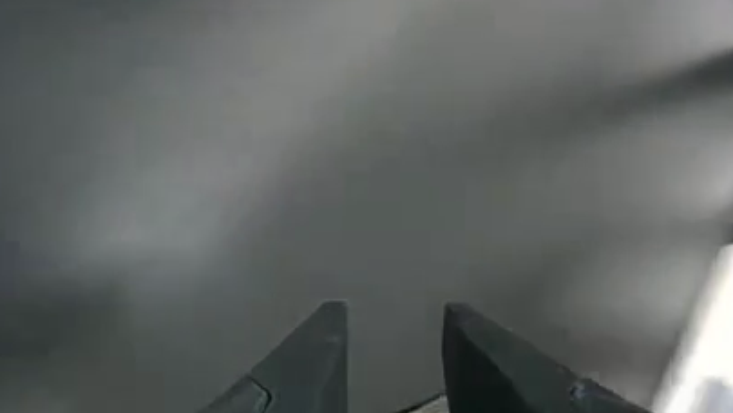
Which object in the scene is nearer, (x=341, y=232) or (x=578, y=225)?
(x=341, y=232)

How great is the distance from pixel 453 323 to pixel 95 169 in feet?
0.533

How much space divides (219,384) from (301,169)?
9.9 cm

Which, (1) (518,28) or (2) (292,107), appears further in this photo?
(1) (518,28)

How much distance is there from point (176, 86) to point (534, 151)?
0.220m

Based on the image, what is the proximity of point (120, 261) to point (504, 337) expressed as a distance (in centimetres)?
16.9

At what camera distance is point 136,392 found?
21.4 cm

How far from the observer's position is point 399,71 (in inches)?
11.90

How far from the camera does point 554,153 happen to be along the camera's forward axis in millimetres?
371

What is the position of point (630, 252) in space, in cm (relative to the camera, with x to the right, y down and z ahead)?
(18.4, 3.2, 41.4)

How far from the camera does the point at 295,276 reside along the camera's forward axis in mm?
257

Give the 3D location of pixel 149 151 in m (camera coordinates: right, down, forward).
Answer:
(-0.084, -0.021, 0.224)

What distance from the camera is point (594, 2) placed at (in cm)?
40.7

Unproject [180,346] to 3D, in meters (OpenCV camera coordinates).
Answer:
(-0.073, 0.055, 0.225)

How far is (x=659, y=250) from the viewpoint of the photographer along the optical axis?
436mm

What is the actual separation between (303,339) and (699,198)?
47.5 cm

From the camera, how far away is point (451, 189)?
0.317 metres

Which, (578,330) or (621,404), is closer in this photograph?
(621,404)

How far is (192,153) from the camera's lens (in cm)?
23.4

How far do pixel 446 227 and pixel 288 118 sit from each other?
0.105 m

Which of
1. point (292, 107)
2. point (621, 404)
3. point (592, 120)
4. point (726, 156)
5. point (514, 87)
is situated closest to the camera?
point (621, 404)

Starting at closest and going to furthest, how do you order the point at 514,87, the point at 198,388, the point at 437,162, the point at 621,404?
1. the point at 621,404
2. the point at 198,388
3. the point at 437,162
4. the point at 514,87

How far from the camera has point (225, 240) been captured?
23.9cm
